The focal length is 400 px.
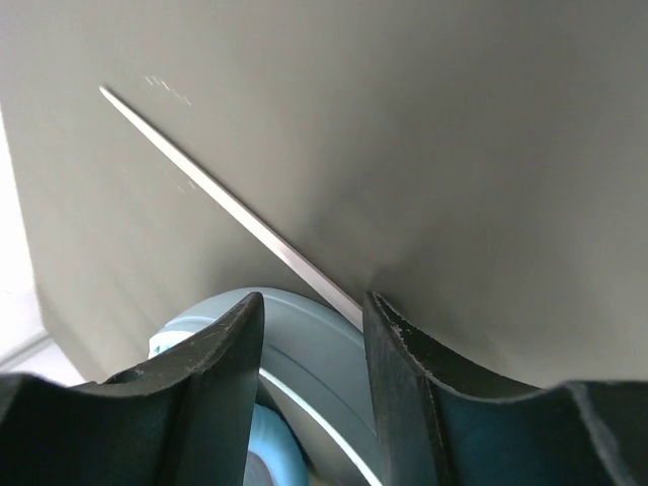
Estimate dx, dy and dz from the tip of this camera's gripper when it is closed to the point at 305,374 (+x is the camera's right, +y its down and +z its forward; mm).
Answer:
(-3, 28, 2)

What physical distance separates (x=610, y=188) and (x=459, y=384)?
2.13 inches

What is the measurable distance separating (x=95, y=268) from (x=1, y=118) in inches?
5.61

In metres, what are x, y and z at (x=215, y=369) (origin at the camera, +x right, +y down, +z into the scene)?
(-0.022, 0.024, 0.078)

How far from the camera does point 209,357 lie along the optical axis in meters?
0.08

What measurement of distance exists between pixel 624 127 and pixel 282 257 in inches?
4.82

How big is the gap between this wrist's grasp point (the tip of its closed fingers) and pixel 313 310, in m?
0.02

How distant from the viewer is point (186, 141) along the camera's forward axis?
0.17 meters

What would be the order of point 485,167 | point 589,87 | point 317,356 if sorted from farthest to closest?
1. point 317,356
2. point 485,167
3. point 589,87

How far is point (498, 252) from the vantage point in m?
0.11

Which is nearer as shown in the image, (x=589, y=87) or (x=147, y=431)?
(x=147, y=431)

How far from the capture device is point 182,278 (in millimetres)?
247

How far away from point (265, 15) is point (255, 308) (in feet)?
0.29

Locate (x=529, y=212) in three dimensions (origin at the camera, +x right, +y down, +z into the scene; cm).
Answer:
(5.0, -0.8, 9.6)

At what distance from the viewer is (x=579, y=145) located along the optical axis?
0.08m

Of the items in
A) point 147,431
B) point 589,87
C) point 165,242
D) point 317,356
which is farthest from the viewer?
point 165,242

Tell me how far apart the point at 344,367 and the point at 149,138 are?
0.14 meters

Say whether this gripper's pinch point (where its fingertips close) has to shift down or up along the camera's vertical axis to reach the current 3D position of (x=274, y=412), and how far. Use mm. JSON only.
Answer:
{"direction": "down", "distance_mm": 85}

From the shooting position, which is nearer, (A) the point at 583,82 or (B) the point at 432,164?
(A) the point at 583,82

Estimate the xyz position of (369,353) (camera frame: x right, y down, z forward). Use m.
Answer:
(0.015, 0.036, 0.134)

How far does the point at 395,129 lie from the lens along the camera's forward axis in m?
0.11

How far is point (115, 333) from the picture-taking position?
44.4 cm

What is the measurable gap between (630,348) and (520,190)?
1.89 inches

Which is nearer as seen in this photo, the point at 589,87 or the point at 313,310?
the point at 589,87

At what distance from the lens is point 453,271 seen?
119 mm

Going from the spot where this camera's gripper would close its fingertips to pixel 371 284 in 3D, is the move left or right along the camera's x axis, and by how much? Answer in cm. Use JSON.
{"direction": "right", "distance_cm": 2.1}

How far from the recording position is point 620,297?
0.303ft
